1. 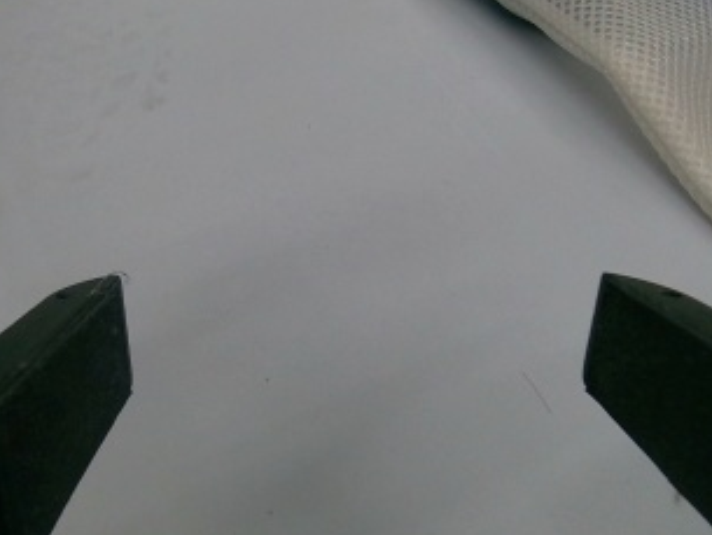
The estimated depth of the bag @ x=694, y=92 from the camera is 21 centimeters.
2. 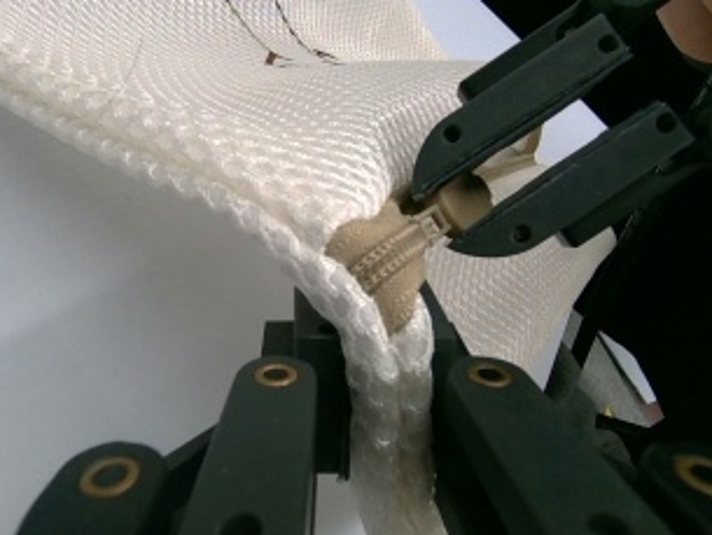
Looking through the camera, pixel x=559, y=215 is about 9 centimeters away.
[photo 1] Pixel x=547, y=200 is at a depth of 20 centimeters.
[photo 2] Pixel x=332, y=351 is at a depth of 7 centimeters.
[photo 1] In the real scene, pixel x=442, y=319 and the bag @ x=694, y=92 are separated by 14 centimeters, point to point.
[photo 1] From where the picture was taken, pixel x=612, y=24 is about 22 centimeters away.
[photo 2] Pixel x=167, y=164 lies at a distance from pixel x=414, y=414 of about 5 centimeters.
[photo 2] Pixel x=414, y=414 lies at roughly 7 centimeters from the camera.
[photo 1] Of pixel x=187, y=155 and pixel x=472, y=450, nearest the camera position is pixel x=472, y=450.
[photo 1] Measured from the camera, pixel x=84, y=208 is 20 centimeters away.
